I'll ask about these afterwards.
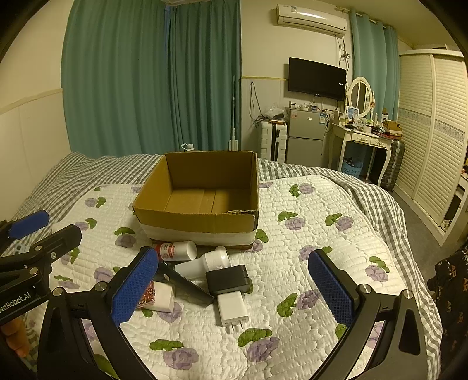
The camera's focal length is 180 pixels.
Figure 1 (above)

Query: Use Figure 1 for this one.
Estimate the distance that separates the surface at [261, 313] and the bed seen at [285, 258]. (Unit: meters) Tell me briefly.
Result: Close to 0.119 m.
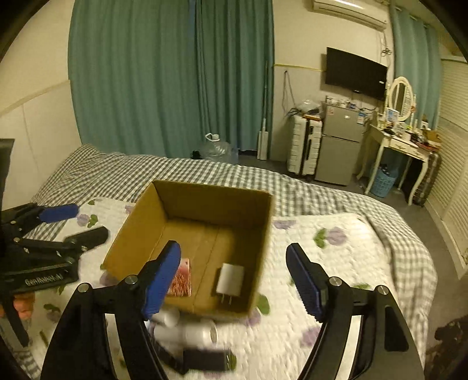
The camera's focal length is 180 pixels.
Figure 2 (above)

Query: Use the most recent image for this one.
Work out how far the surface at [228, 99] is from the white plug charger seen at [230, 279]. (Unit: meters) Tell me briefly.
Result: About 2.112 m, straight-line.
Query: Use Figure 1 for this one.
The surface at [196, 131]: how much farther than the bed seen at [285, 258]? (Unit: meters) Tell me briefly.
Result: Roughly 1.947 m.
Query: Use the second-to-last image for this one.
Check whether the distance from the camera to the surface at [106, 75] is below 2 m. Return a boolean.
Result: True
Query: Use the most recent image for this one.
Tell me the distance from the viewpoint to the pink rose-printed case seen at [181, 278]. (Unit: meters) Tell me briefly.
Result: Close to 0.283 m.
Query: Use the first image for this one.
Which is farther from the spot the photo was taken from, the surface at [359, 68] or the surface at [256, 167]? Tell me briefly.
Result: The surface at [359, 68], by depth.
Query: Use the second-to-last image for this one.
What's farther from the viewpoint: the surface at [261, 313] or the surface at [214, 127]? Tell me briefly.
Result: the surface at [214, 127]
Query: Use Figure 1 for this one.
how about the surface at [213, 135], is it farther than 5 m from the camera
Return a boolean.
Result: False
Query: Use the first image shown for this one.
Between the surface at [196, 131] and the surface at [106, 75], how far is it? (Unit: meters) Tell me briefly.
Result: About 1.461 m.
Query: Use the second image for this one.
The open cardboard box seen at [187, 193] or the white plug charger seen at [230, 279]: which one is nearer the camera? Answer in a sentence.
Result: That would be the white plug charger.
